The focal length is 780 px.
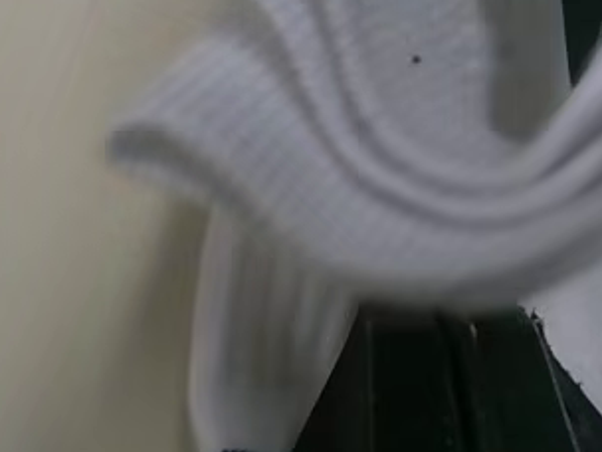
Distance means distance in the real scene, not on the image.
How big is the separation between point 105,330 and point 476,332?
57 millimetres

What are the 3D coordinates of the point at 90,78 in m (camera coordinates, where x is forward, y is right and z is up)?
(0.130, -0.034, 0.024)

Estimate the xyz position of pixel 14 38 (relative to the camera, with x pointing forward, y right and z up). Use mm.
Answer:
(137, -49, 32)

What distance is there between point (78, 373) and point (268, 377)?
1.17 inches

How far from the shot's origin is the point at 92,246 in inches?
4.55

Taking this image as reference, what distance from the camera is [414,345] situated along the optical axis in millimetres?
73

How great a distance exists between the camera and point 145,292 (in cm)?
11.1

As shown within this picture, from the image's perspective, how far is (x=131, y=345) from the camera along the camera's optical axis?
0.354 feet

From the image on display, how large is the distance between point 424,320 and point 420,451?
1.7 centimetres

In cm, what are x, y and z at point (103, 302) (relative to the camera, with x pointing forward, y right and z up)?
(11.1, -2.7, -1.1)

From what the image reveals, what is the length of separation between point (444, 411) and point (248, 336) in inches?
1.38

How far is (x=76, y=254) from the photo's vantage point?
4.54 inches

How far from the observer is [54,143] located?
12.5 centimetres

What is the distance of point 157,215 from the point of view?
0.12 m

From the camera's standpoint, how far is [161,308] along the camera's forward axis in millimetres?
109

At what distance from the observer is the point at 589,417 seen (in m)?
0.07

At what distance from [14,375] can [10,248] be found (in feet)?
0.06
